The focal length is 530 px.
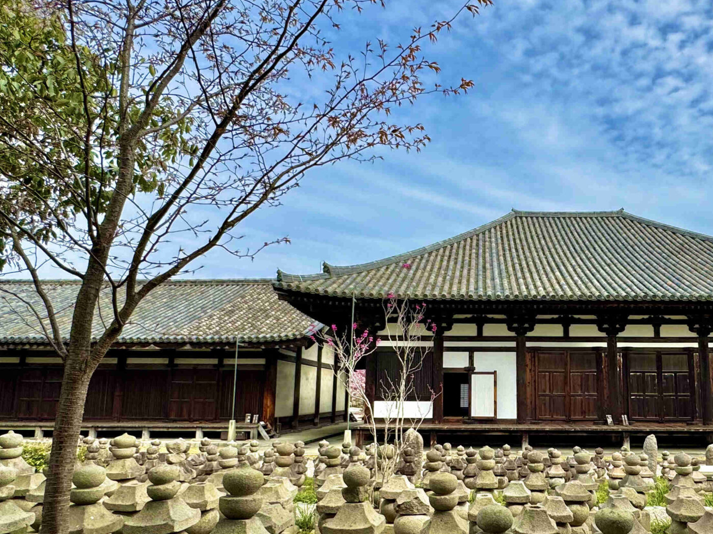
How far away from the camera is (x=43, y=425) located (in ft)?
60.8

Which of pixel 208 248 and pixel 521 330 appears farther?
pixel 521 330

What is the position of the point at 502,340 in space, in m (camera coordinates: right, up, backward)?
(3.97, -1.99, -13.47)

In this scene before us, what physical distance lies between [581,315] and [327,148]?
11759 millimetres

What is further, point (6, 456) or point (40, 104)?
point (6, 456)

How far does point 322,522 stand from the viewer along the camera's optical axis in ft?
13.6

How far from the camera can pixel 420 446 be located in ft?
27.5

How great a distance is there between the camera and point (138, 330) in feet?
64.9

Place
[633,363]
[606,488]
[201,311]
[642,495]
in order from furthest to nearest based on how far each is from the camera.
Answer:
[201,311] > [633,363] > [606,488] > [642,495]

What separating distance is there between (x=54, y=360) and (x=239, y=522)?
775 inches

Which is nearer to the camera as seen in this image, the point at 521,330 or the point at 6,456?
the point at 6,456

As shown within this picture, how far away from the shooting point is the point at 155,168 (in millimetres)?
3868

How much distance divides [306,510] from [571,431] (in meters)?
8.71

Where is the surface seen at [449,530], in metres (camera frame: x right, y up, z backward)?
(0.51, -1.44, -2.70)

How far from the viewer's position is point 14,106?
3560 mm

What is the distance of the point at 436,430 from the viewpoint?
12.6m

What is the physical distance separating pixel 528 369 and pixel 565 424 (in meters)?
1.69

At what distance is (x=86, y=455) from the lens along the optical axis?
22.5 ft

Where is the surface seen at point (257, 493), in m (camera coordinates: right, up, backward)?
(-0.49, -1.22, -2.87)

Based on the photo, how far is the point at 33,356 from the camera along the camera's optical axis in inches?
788

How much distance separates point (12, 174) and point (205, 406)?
15.9 meters

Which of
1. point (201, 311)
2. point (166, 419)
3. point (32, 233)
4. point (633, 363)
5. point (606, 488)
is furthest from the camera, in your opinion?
point (201, 311)

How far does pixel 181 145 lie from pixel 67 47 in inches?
35.1
